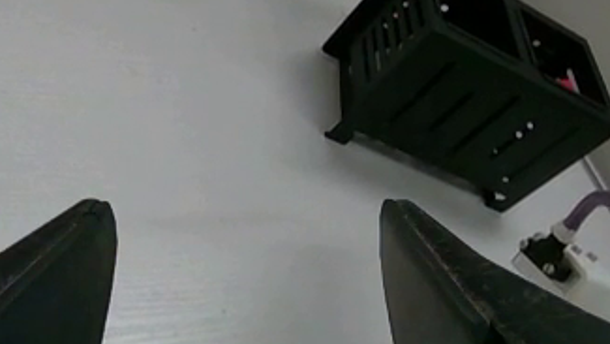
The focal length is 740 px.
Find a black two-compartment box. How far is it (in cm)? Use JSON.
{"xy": [462, 78], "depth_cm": 52.0}
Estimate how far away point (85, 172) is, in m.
0.431
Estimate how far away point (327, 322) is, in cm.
46.4
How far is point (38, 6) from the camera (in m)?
0.488
